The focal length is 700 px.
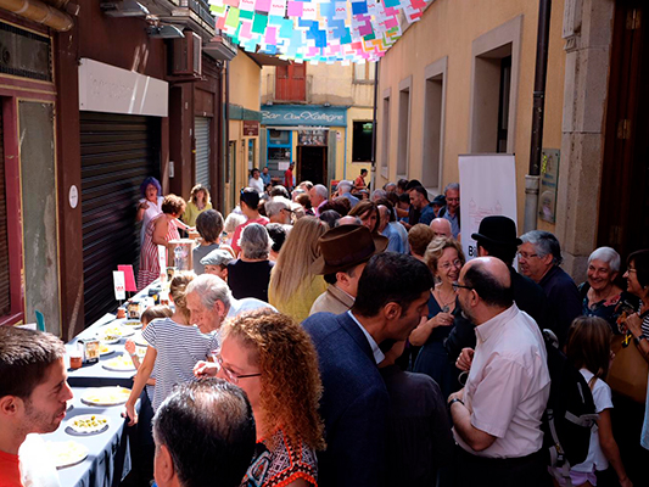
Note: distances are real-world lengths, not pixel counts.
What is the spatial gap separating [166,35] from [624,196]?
7369 mm

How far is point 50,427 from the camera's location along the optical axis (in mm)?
2640

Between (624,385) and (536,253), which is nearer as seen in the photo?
(624,385)

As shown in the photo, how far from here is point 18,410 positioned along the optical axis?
2.54m

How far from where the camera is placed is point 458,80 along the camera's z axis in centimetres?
1007

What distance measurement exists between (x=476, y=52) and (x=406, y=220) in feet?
10.0

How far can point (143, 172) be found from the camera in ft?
35.8

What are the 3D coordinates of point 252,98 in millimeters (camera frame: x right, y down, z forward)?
(-2739, -5552, 26867)

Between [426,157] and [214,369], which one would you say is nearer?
[214,369]

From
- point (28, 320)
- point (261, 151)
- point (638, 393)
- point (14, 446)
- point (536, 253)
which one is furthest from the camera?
point (261, 151)

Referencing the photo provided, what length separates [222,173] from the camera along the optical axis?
1830 cm

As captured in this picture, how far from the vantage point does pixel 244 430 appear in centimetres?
200

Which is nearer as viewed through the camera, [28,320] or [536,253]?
[536,253]

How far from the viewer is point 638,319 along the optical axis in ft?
13.9

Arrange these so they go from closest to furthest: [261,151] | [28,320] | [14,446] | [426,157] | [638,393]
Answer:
[14,446], [638,393], [28,320], [426,157], [261,151]

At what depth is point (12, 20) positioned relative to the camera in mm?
5660

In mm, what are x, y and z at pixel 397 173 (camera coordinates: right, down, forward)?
(1767, -1692, 16955)

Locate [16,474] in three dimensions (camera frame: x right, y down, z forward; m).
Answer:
(-1.11, 0.83, 2.54)

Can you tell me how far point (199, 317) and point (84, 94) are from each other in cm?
412

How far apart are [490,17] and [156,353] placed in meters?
5.84

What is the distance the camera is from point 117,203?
31.2ft

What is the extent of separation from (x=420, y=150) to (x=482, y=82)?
453 cm

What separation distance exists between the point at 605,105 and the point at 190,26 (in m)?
7.62
